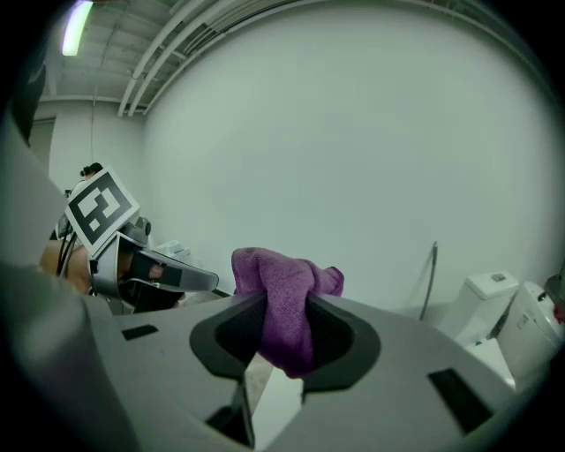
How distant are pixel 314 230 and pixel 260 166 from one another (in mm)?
489

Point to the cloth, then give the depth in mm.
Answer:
(284, 305), 94 mm

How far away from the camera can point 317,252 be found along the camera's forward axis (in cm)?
74.8

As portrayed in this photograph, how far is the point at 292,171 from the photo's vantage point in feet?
2.260

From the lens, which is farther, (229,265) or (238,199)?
(229,265)

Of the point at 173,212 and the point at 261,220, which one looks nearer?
the point at 261,220

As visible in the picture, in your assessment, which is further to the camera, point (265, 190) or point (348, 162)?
point (265, 190)

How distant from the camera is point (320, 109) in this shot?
0.543m

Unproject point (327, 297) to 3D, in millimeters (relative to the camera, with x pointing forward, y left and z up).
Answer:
(88, -31, -54)

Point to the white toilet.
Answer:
(281, 409)

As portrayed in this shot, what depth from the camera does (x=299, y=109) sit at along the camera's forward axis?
1.902 feet

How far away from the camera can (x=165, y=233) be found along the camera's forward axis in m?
1.489

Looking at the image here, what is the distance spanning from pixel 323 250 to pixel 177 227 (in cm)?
154.1

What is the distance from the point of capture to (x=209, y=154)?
34.41 inches

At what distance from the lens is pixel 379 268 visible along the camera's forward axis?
0.623 meters

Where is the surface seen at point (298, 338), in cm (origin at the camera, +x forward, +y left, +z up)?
(8.7, -1.1, -9.1)

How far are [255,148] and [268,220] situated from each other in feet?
1.463

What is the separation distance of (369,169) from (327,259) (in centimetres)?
52.6

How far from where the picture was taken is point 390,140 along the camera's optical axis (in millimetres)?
464
